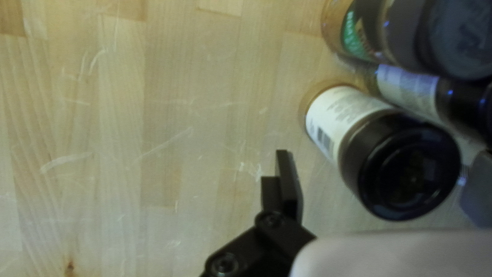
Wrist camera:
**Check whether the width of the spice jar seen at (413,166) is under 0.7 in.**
nope

